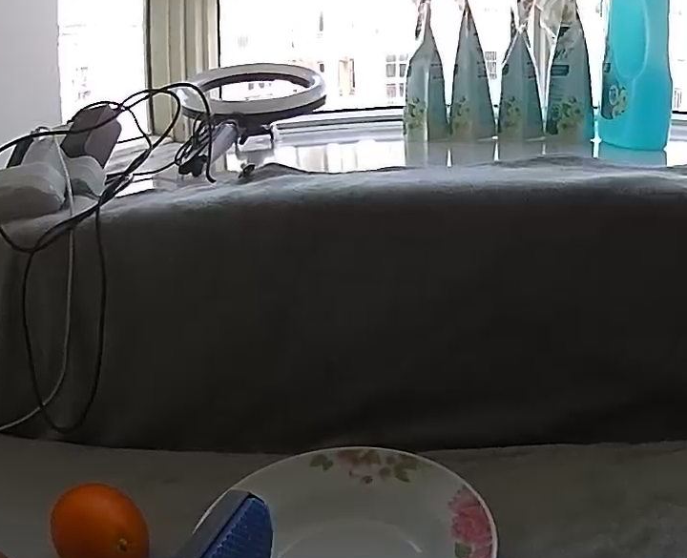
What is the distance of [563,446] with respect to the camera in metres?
0.403

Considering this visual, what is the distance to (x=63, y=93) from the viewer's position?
832 mm

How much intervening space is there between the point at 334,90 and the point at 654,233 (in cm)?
90.8

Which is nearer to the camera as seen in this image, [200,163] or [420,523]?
[420,523]

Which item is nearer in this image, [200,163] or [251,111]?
[200,163]

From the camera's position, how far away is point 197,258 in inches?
17.01

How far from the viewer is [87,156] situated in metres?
0.529

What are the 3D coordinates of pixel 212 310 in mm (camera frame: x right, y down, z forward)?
(-101, 22, 443)

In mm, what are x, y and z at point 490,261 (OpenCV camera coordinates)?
(101, -12, 398)

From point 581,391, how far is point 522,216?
144 mm

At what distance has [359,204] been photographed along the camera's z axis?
40.4cm

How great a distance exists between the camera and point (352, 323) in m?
0.430

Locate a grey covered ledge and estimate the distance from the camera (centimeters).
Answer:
[412,285], 41.2 centimeters

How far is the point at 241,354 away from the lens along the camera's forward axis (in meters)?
0.452

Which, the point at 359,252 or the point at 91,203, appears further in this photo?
the point at 91,203

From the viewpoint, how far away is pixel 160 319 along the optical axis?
1.489ft

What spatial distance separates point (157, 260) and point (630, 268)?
34.8cm

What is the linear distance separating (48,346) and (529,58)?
0.653m
